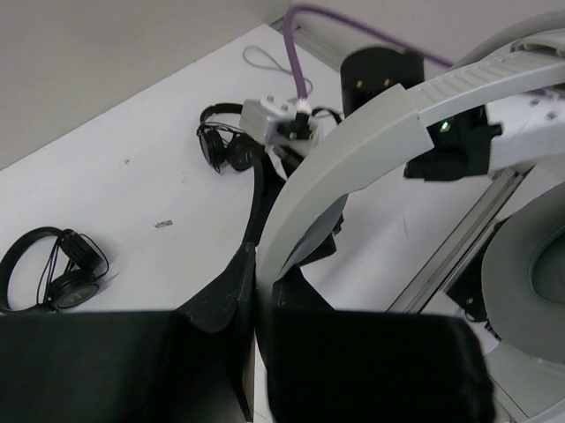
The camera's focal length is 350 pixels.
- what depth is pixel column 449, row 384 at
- 3 cm
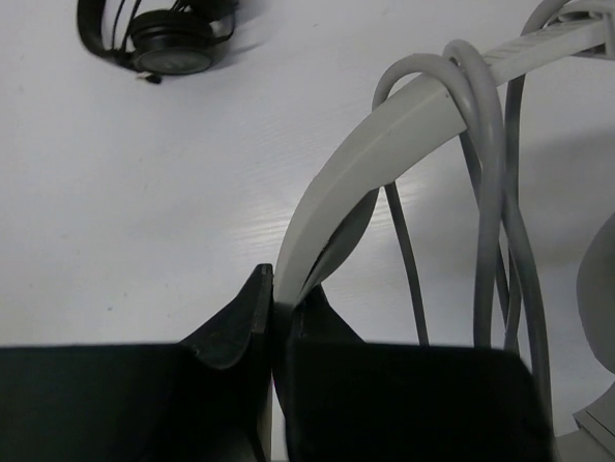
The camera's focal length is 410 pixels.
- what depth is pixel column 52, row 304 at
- 44 cm
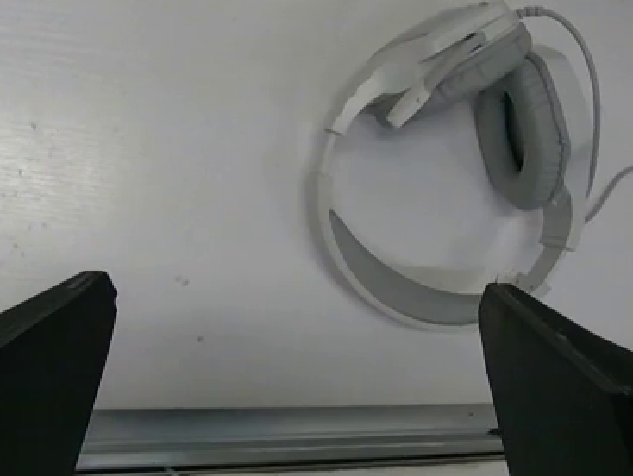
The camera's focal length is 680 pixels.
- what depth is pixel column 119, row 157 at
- 43 cm
